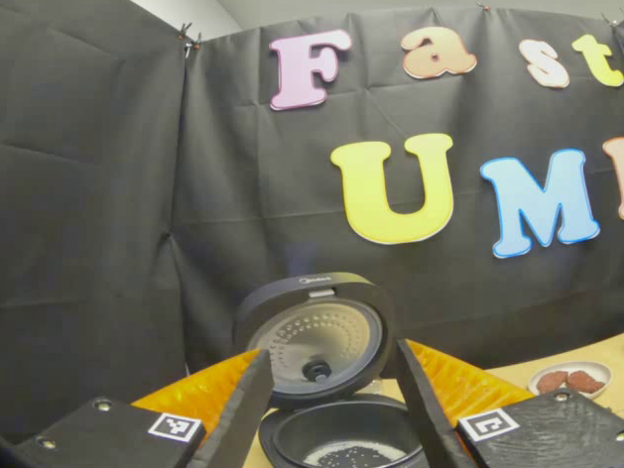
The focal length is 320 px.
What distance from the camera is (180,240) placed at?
94.8 centimetres

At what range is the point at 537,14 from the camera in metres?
0.735

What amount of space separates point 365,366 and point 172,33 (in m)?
1.446

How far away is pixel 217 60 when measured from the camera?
1016mm

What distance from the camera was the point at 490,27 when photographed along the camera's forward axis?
790mm

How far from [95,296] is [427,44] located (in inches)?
52.99

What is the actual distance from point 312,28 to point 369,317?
3.719 feet

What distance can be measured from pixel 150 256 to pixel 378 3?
2.918 meters

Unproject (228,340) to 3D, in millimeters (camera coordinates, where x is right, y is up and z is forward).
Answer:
(-257, -380, 909)

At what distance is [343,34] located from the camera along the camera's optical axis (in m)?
0.906

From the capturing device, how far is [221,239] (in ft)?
3.037

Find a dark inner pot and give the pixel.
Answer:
(347,449)

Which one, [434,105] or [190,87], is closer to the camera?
[434,105]

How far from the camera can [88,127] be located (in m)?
0.678

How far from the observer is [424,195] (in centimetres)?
82.0

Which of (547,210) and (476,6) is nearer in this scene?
(547,210)

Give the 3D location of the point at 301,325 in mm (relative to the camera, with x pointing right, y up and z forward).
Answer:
(-16, -139, 405)
